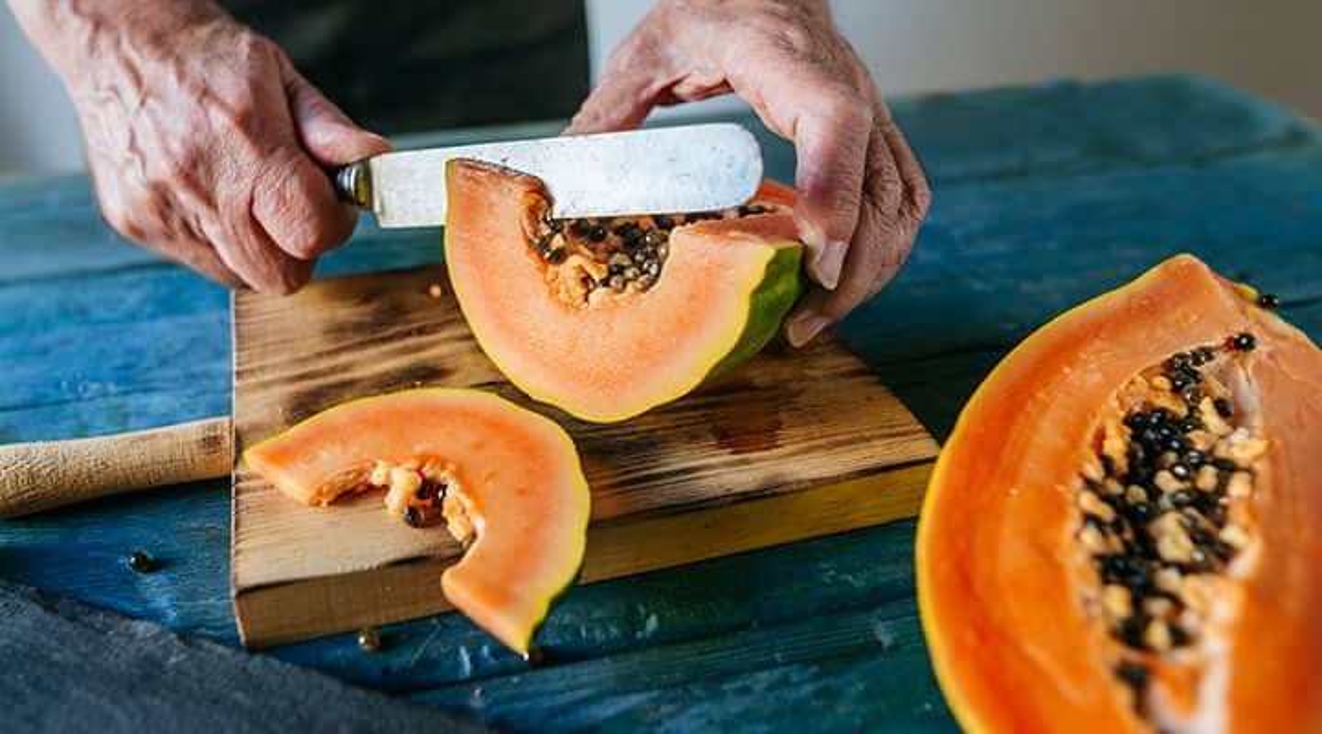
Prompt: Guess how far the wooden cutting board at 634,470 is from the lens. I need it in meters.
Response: 0.665 meters

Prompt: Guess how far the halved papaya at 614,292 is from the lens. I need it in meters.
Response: 0.680 meters

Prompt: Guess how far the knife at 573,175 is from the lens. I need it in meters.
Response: 0.691 meters

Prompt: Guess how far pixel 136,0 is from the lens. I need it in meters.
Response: 0.790 meters

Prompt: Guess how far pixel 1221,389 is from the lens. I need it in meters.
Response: 0.656 meters

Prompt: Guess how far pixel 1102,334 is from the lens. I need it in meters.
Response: 0.665 meters

